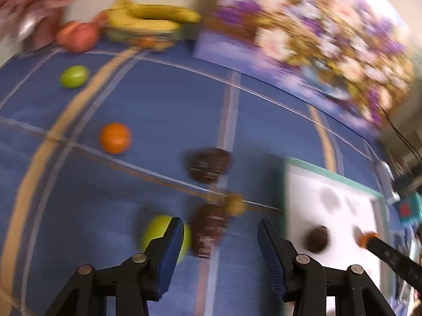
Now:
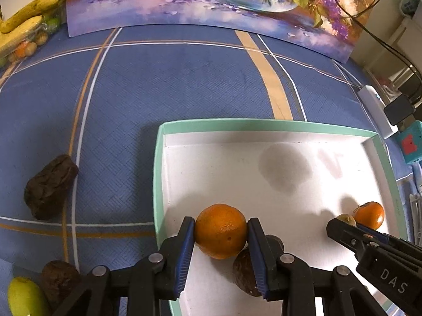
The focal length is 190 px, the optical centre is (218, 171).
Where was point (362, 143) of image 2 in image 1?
[370, 200]
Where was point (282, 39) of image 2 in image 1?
[335, 118]
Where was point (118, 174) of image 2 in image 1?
[252, 174]
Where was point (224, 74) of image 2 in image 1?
[304, 137]
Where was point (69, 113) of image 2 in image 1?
[215, 122]
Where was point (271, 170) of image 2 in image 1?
[323, 199]
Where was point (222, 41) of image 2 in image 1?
[301, 111]
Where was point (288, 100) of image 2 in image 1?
[335, 163]
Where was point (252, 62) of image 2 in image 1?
[318, 133]
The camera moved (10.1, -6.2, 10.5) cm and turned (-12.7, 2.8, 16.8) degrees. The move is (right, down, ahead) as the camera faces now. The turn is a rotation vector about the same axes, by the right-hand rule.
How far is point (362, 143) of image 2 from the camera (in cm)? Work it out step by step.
Same point in image 1: (370, 200)
Lens distortion: too large to triangulate
Depth ~ 22.2 cm
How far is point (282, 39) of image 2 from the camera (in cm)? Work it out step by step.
Same point in image 1: (335, 118)
Lens distortion: too large to triangulate
Depth ~ 28.1 cm
